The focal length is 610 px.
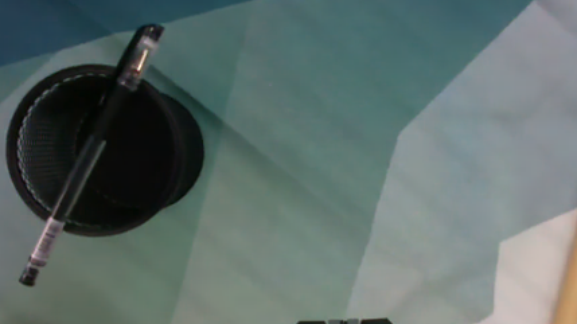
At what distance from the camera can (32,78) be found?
43.0 cm

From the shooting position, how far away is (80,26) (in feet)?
1.404

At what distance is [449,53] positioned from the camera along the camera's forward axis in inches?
16.80

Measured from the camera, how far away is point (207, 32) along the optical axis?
428 millimetres

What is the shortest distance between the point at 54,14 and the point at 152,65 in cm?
7.1

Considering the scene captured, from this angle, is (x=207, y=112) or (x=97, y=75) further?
(x=207, y=112)

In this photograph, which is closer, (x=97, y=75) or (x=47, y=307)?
(x=97, y=75)

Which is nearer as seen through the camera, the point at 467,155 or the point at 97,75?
the point at 97,75

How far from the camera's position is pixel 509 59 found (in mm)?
426

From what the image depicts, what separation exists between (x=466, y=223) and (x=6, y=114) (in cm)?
32.6

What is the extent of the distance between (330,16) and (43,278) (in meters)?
0.267

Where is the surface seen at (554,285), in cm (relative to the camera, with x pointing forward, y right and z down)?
(43.1, 19.6, 9.1)

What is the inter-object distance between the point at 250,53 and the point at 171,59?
0.177 ft

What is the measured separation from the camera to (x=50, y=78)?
0.335 meters

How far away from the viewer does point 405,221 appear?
431mm

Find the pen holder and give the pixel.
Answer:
(108, 149)

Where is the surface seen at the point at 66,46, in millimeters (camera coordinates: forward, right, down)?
(429, -148, -77)

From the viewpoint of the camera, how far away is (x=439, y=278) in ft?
1.416
